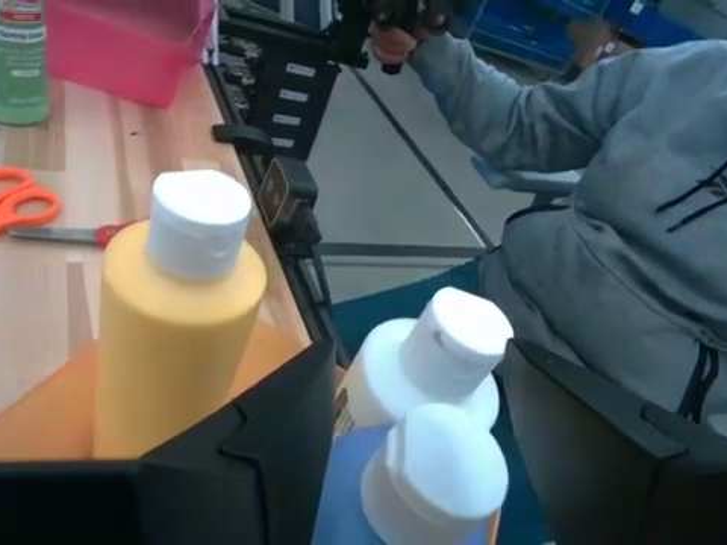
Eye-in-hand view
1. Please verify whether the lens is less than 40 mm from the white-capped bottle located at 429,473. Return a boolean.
false
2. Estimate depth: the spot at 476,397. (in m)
Maybe 0.150 m.
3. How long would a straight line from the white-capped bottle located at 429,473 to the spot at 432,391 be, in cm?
About 4.6 cm apart.
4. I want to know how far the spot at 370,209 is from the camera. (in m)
Maybe 2.187 m.
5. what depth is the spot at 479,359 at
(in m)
0.136 m from the camera.
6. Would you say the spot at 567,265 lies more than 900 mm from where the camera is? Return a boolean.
false
